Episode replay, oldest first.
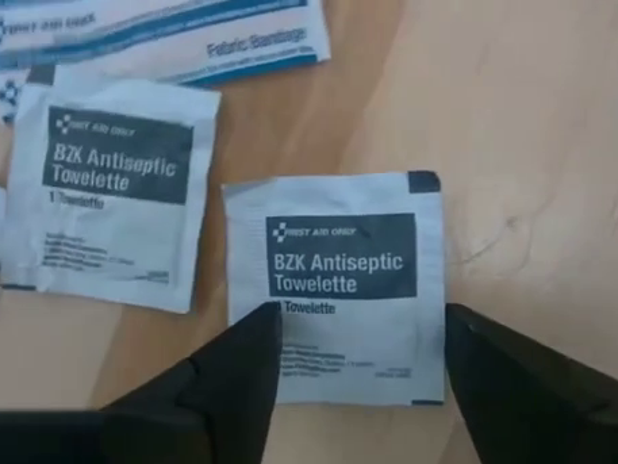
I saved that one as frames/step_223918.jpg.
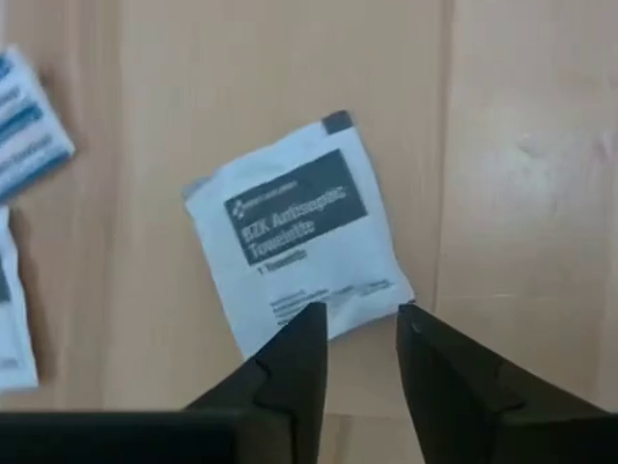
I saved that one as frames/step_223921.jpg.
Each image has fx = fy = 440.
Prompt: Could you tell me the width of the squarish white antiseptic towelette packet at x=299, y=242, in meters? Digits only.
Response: 0.051

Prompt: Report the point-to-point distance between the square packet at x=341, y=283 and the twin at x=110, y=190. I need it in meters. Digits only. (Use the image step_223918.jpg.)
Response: 0.057

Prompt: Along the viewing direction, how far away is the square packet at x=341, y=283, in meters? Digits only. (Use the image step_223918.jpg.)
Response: 0.100

